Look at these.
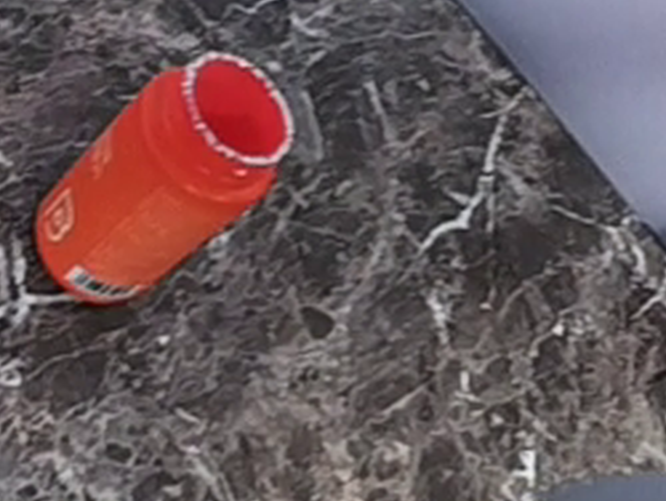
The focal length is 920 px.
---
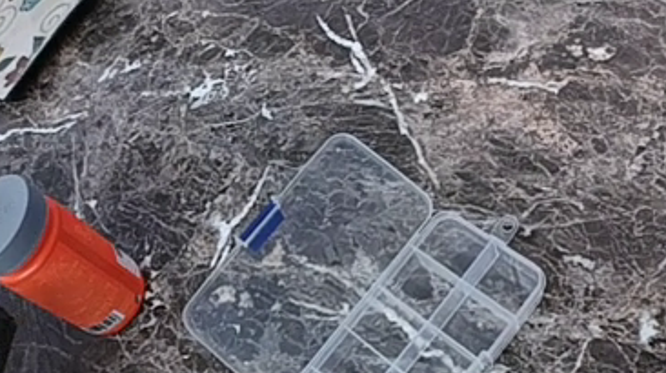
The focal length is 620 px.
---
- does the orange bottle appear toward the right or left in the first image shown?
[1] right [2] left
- 2
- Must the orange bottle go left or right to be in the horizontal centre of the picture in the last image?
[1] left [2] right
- 2
